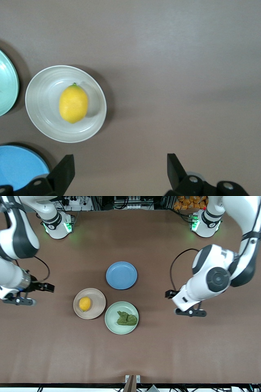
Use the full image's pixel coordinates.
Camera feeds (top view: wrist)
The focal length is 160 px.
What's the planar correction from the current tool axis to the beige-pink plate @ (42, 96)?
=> Left 21.0 cm, then up 3.8 cm
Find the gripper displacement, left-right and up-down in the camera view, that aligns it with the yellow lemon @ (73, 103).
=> Left 11.3 cm, then up 2.7 cm
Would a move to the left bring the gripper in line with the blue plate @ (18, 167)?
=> Yes
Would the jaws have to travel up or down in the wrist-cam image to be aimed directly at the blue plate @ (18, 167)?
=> Down
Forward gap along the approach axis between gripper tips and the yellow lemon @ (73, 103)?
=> Around 18.4 cm
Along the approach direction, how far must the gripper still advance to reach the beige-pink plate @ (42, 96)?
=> Around 23.9 cm
